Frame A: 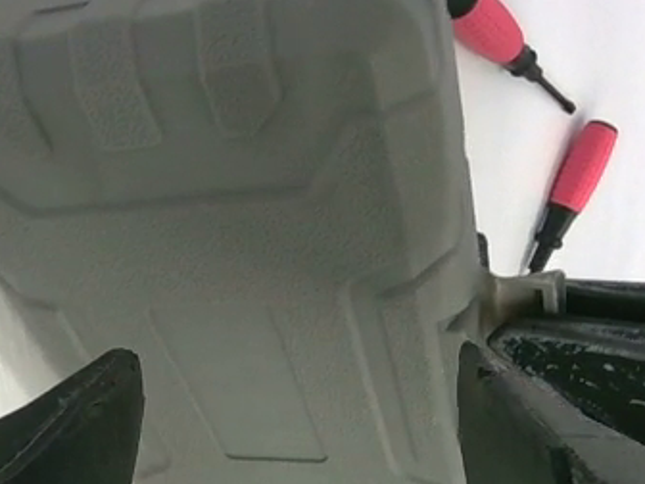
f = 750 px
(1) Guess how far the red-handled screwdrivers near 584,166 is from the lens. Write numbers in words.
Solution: four hundred fifty-three millimetres
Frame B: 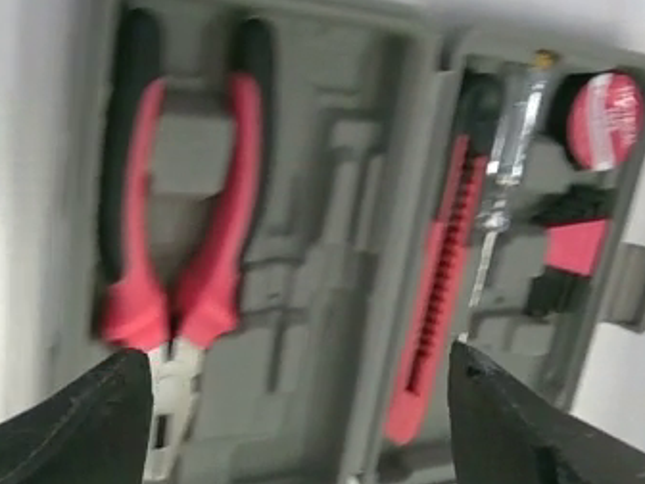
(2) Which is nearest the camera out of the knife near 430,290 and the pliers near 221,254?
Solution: the pliers
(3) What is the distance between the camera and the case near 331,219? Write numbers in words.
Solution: two hundred seventy-one millimetres
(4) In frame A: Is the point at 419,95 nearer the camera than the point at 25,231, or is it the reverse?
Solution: the point at 419,95
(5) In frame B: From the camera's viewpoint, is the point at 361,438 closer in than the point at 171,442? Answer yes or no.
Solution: no
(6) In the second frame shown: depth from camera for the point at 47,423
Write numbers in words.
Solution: one hundred millimetres
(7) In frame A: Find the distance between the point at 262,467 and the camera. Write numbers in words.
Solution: two hundred fifteen millimetres
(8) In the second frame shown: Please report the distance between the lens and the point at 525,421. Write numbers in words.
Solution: one hundred two millimetres
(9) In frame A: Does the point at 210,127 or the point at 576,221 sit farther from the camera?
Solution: the point at 576,221
